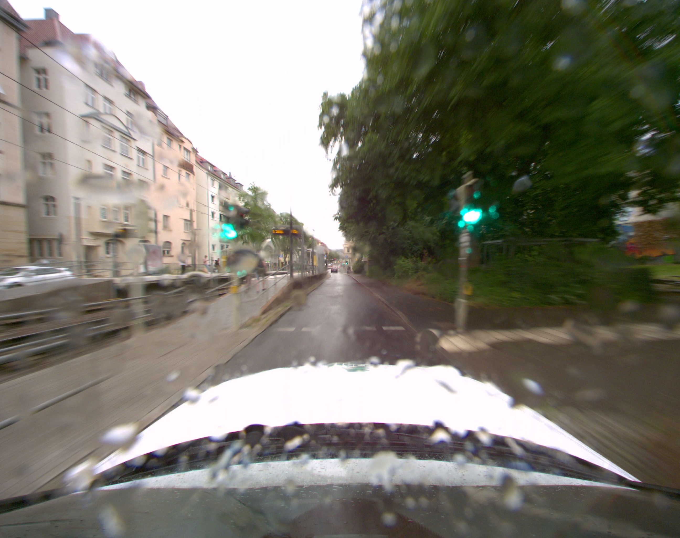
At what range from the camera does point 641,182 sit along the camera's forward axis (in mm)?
12128

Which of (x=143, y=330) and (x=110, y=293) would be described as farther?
(x=110, y=293)

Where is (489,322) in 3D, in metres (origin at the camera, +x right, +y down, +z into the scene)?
(3.71, 1.38, 6.50)

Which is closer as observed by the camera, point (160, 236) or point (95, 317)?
point (95, 317)

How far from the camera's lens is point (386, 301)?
1076cm

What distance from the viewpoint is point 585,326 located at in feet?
18.4

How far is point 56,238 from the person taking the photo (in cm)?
2125

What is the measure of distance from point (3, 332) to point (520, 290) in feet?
49.0

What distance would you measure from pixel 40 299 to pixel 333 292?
12.6 metres

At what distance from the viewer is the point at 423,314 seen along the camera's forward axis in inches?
305

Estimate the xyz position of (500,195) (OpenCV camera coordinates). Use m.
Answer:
(5.10, -2.34, 8.33)

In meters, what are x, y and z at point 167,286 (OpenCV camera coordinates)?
(-12.08, 1.32, 17.37)

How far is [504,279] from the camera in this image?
9.01 metres

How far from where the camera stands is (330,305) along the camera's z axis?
34.8ft

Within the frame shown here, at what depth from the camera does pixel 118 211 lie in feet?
82.1

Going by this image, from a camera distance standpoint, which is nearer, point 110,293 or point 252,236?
point 110,293

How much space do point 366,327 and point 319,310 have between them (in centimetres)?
307

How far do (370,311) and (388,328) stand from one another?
2.42 m

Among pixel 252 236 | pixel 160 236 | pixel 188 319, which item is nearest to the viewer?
pixel 188 319

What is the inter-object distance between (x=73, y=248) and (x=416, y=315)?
28.6 metres

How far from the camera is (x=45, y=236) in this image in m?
21.2

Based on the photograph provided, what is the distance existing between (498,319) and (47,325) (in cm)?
1250

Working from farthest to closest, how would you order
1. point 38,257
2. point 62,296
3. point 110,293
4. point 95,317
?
point 38,257
point 110,293
point 62,296
point 95,317
